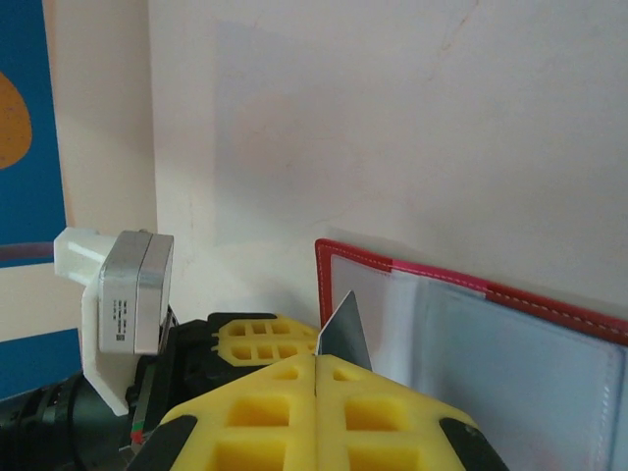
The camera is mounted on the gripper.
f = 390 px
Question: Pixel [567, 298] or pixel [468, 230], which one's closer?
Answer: Pixel [567, 298].

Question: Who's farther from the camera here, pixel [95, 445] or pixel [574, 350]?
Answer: Pixel [95, 445].

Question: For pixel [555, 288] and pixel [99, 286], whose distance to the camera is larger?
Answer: Pixel [99, 286].

